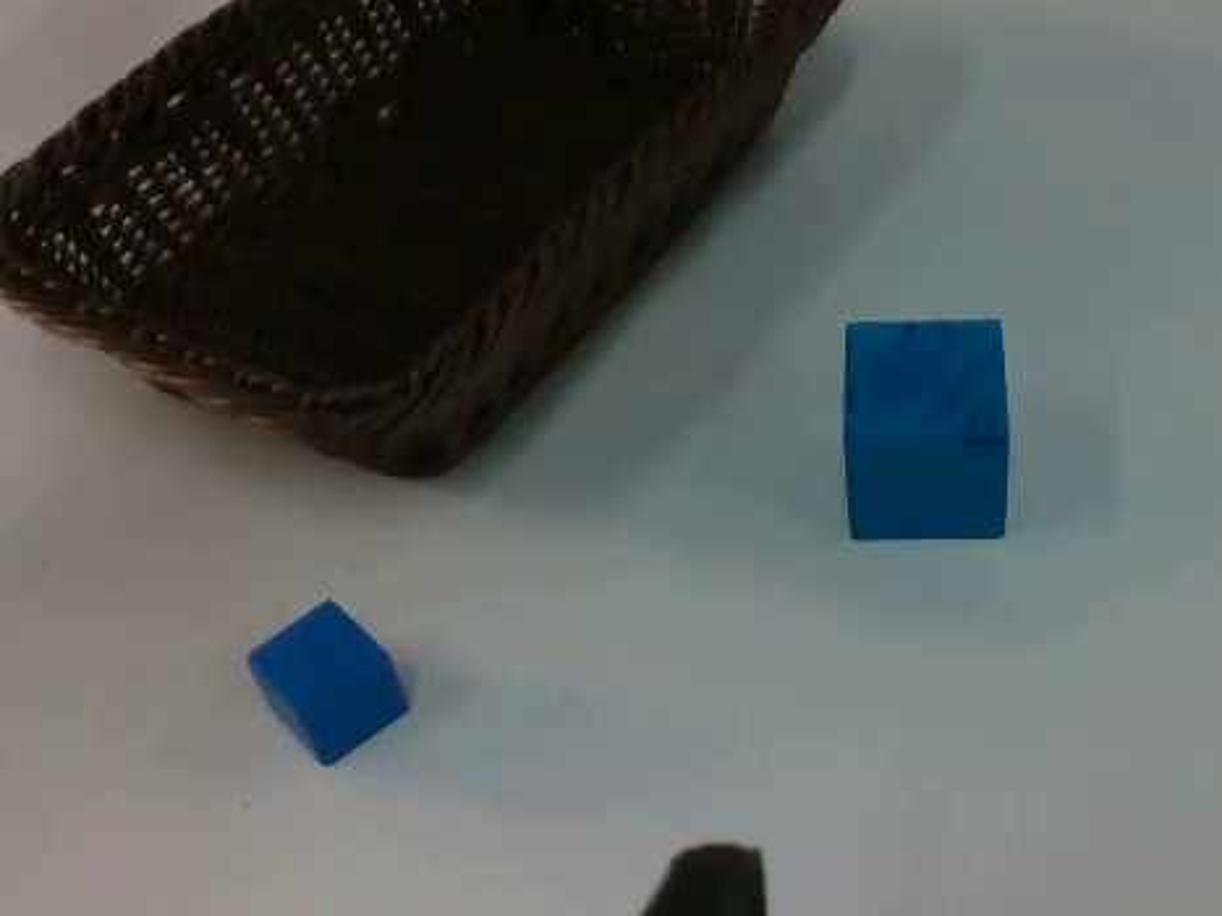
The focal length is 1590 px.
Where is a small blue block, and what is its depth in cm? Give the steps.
Position in the image: (328, 684)
Opposite edges: (291, 626), (368, 735)
Size in the image = sqrt((368 - 291)^2 + (735 - 626)^2) = 133 px
Actual size ≈ 3.8 cm
Distance from the camera = focal length * actual size / size in the image = 1590 * 3.8 / 133 = 45.4 cm
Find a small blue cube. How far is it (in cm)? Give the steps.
Position in the image: (927, 430)
Opposite edges: (926, 323), (926, 537)
Size in the image = 537 - 323 = 214 px
Actual size ≈ 6.7 cm
Distance from the camera = focal length * actual size / size in the image = 1590 * 6.7 / 214 = 49.8 cm
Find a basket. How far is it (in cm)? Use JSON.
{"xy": [370, 200], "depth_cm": 61.0}
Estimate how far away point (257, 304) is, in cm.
56.9
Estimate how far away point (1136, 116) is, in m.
0.643
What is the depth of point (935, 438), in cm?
46.7
